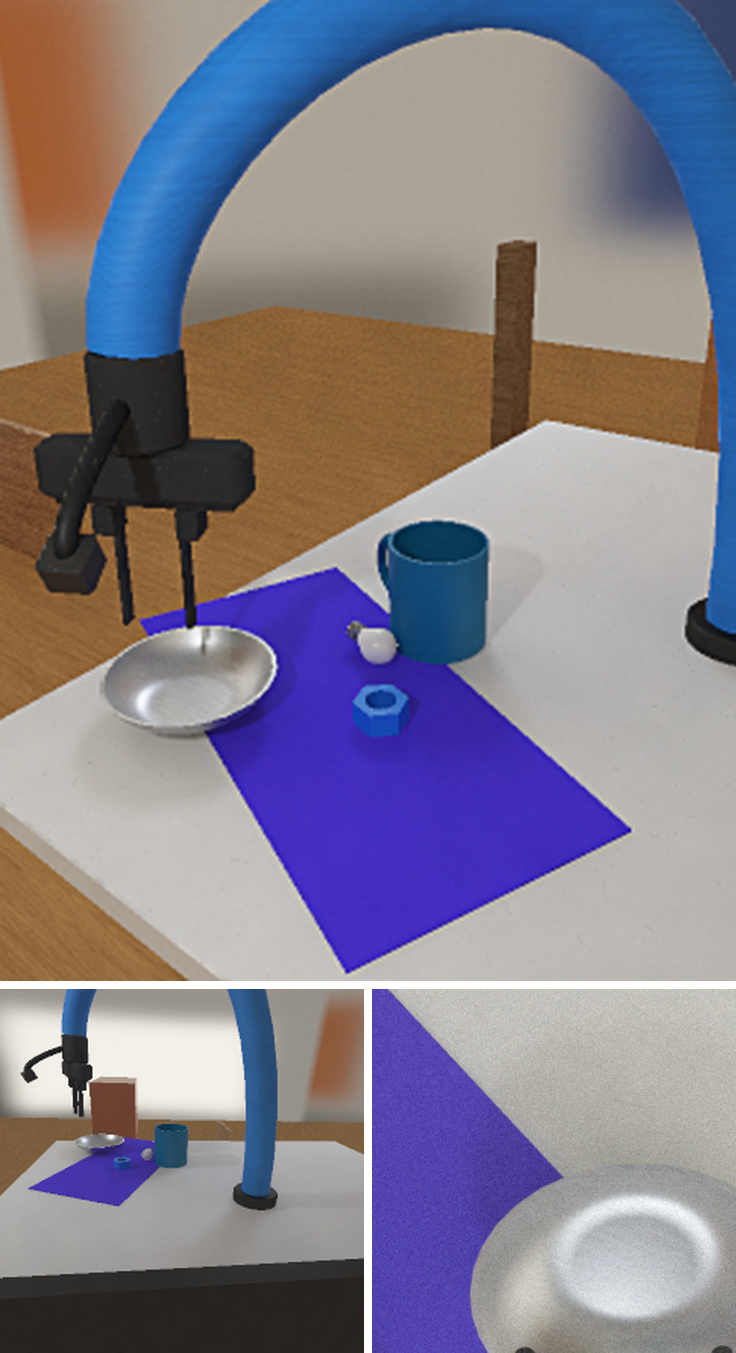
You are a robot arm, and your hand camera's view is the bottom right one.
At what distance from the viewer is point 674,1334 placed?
0.259 meters

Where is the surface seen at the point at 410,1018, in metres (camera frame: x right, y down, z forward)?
(-0.054, -0.059, 0.205)

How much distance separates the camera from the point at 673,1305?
10.02 inches

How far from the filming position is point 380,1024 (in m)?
0.208

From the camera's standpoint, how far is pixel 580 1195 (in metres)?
0.221

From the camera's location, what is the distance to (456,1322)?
0.277 m

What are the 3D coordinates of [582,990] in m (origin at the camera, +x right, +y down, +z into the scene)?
(0.011, -0.069, 0.195)

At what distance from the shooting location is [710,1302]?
24.9 cm

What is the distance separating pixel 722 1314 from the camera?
0.809ft

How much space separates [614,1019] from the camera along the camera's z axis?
199mm

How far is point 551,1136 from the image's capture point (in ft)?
0.738

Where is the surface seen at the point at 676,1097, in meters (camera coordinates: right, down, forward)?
(0.051, -0.031, 0.211)
